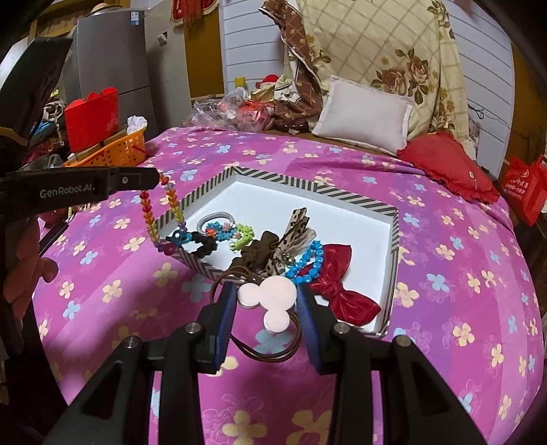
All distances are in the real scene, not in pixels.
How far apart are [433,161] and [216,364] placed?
0.752 metres

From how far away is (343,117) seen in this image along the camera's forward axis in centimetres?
74.2

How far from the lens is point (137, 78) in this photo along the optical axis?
944 millimetres

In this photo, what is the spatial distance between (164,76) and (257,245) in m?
1.848

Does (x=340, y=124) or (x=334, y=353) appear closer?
(x=334, y=353)

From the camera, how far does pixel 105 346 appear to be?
0.563ft

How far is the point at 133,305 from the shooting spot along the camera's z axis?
22.0cm

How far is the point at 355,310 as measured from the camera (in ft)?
0.632

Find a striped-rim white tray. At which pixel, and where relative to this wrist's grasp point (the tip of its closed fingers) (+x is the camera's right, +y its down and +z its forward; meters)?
(394, 239), offset (0.181, -0.029, 0.123)

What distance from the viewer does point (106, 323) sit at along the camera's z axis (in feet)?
0.643

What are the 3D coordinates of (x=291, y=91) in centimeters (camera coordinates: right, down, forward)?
(13.4, -68.4, 83.4)

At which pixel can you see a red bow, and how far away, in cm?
(335, 277), 22.1 cm

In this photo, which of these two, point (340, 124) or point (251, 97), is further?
point (251, 97)

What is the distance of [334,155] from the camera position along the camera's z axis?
52.3cm

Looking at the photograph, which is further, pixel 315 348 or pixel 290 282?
pixel 290 282

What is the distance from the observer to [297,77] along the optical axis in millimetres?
757

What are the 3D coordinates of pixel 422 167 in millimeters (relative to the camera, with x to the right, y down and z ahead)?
(501, -210, 496)

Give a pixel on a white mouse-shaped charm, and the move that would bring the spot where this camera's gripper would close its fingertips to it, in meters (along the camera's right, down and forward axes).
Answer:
(270, 298), offset (0.003, 0.002, -0.009)

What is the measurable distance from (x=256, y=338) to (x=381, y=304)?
144 millimetres

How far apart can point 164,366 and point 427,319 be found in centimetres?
27.4

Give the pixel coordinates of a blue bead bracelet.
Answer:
(307, 263)
